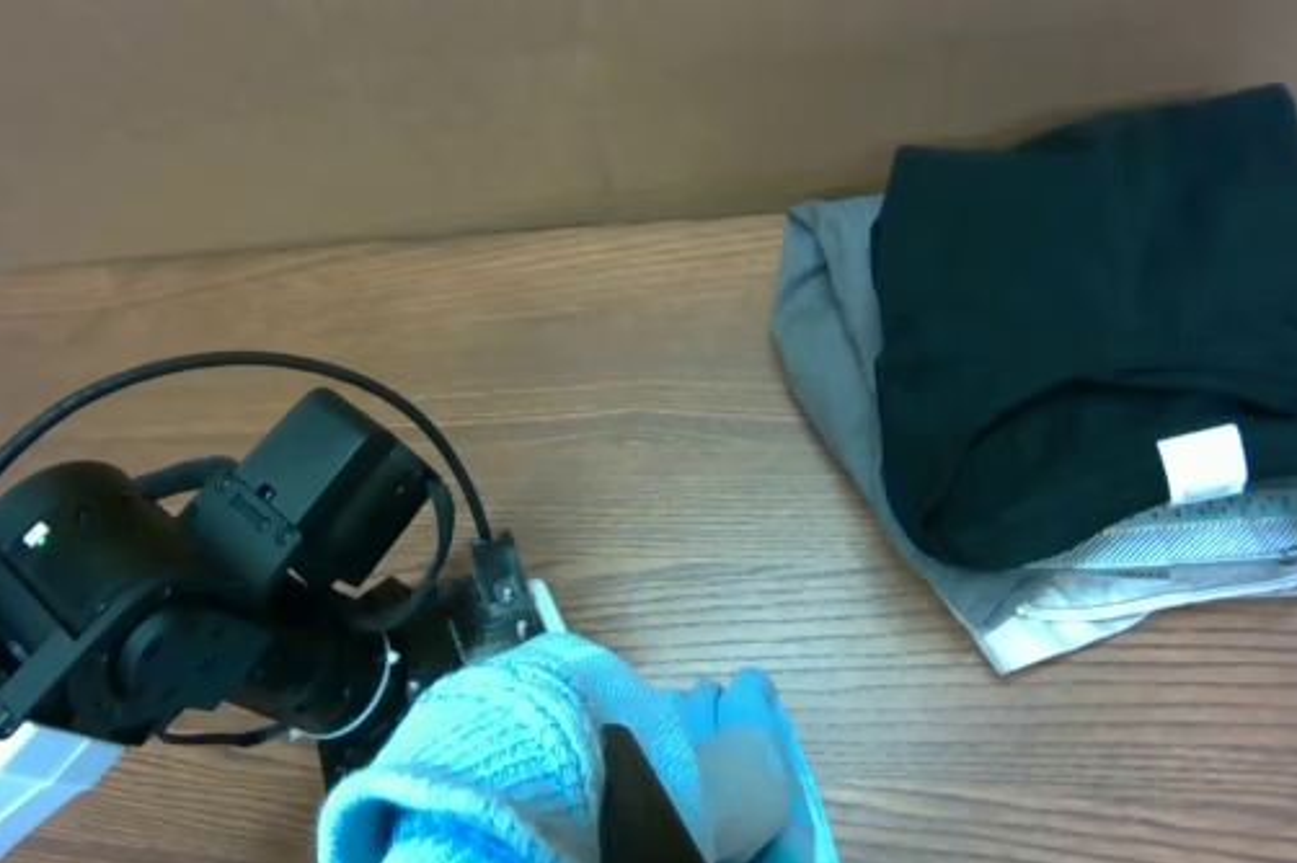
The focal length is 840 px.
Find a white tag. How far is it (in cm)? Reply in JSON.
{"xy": [1205, 461], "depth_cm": 32.3}
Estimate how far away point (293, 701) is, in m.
0.32
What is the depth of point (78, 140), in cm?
57.7
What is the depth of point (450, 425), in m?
0.59
